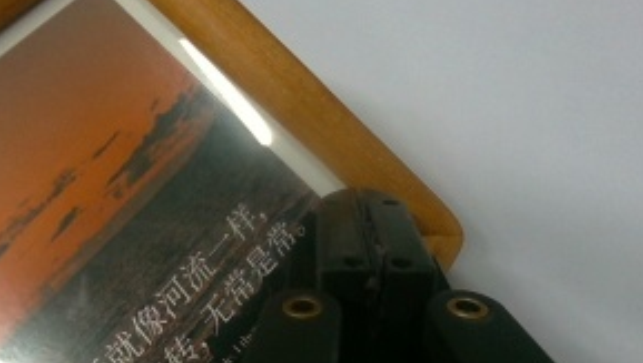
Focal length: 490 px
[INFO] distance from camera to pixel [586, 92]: 16.0cm
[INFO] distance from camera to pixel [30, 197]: 10.6cm
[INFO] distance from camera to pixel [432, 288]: 7.7cm
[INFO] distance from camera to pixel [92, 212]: 10.8cm
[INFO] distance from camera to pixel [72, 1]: 12.5cm
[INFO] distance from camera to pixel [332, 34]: 19.5cm
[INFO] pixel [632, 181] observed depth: 13.9cm
